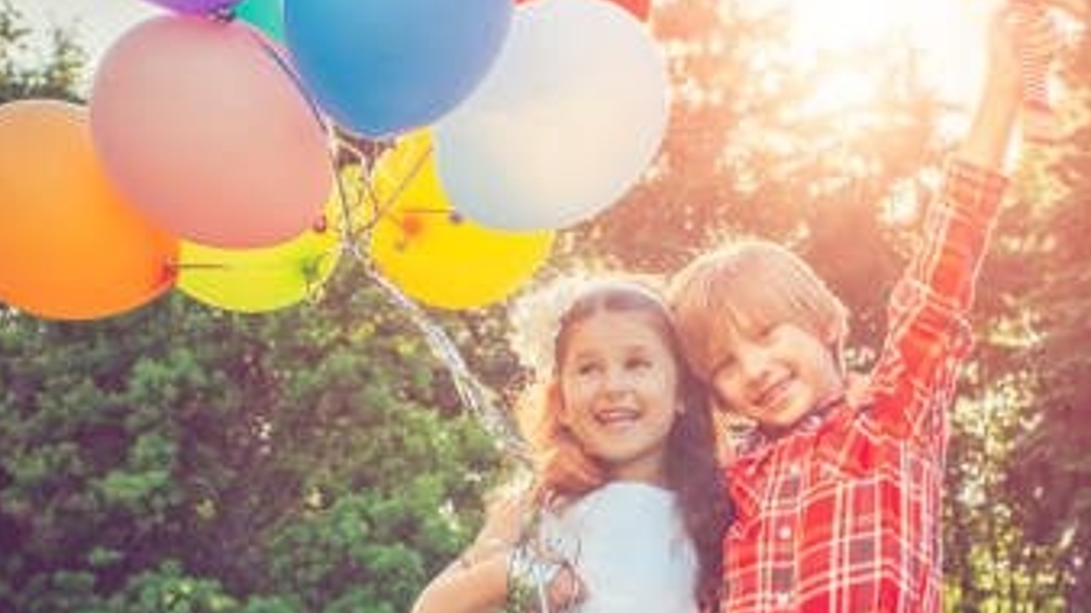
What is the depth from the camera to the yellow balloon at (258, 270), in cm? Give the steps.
Edge pixels: (175, 283), (336, 266)
Actual size across the view ~ 32.4 cm
Apparent size = sqrt((336 - 175)**2 + (283 - 266)**2) = 162 px
Focal length ~ 1390 px
Depth = focal length * actual size / apparent size = 1390 * 32.4 / 162 = 278.0 cm
